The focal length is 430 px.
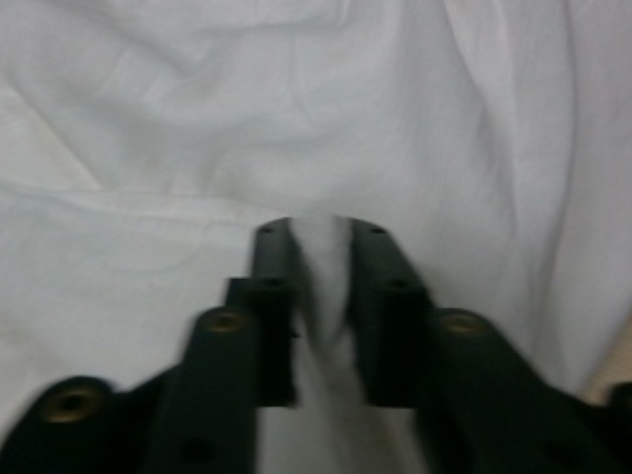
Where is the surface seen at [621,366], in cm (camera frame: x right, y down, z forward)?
(7.7, 3.3, 11.5)

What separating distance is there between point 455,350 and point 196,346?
4.1 cm

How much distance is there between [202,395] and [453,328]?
4.3cm

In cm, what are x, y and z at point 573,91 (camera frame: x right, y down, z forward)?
(10.0, -5.7, 17.7)

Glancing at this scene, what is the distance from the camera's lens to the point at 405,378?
3.28 inches

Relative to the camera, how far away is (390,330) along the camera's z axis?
0.081m

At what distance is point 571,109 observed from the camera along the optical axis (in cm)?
17.4

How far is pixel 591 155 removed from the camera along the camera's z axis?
17.0 centimetres

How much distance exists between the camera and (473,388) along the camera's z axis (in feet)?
0.205

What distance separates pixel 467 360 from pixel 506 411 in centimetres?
1.0

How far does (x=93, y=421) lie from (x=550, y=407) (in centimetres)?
6.2

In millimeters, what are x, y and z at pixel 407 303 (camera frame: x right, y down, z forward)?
(17, 12, 81)

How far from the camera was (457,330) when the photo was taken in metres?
0.074

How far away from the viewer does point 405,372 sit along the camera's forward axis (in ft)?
0.272

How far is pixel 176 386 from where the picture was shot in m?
0.059

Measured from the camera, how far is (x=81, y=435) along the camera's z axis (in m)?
0.055
